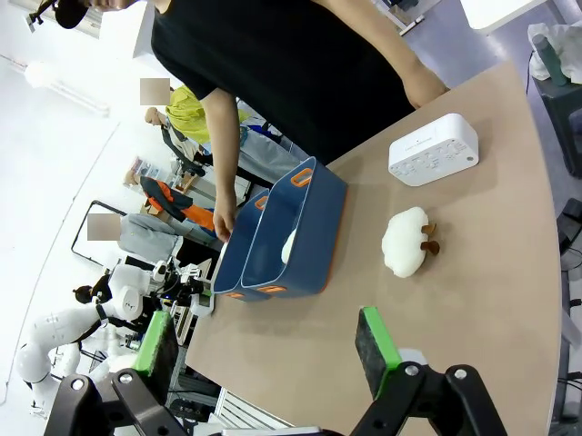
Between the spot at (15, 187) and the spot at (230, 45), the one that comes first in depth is the spot at (230, 45).
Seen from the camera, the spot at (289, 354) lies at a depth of 600 mm.
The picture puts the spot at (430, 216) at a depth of 452 mm.
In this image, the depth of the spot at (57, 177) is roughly 3993 mm.
